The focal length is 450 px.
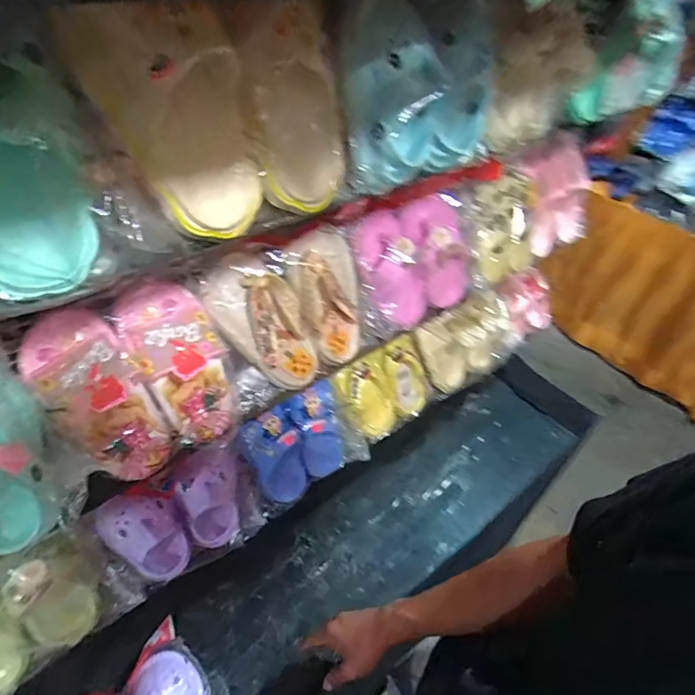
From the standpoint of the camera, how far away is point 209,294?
484 mm

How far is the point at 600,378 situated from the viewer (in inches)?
79.98

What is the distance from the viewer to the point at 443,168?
0.479 meters

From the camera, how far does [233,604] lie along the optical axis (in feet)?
2.428

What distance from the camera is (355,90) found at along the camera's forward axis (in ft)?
1.207

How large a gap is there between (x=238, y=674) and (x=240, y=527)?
0.835 feet

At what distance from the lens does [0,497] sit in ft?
1.226

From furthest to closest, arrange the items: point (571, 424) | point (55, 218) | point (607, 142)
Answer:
1. point (607, 142)
2. point (571, 424)
3. point (55, 218)

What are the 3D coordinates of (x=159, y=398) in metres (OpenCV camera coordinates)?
(-0.197, 0.053, 0.464)

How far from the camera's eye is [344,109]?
0.374m

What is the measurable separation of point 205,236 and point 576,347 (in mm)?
2168

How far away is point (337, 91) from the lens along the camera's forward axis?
364 millimetres

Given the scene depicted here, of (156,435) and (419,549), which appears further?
(419,549)

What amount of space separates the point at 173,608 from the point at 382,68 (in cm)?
79.1

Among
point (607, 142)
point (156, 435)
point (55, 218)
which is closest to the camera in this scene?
point (55, 218)

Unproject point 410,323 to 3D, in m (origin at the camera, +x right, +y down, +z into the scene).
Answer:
(0.099, -0.038, 0.702)

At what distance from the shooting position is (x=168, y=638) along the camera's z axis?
0.680m

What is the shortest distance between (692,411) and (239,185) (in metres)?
2.284

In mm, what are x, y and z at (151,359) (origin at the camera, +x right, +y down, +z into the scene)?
(-188, 12, 429)

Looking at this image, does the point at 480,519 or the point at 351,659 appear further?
the point at 480,519

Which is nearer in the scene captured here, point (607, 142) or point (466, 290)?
point (466, 290)

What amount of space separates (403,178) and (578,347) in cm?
201.7

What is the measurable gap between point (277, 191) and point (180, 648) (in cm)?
67.3
